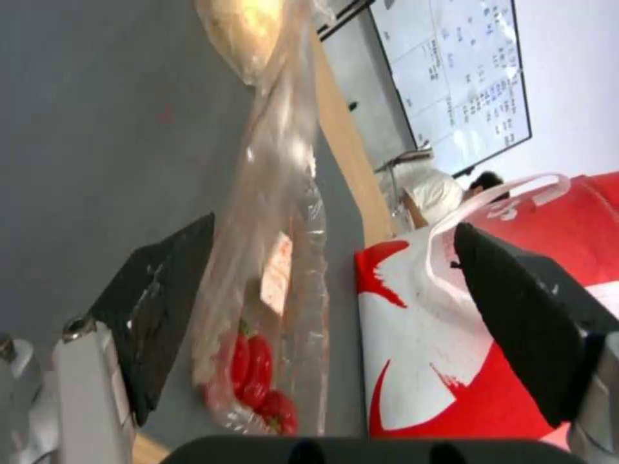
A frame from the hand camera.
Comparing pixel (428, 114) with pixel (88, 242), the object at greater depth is pixel (428, 114).
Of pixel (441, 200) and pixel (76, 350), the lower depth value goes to pixel (76, 350).
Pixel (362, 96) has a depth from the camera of 3.49 m.
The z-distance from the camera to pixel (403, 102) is 3.11 m.
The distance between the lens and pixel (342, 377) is 0.32 m.
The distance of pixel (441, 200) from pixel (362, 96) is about 1.59 m.
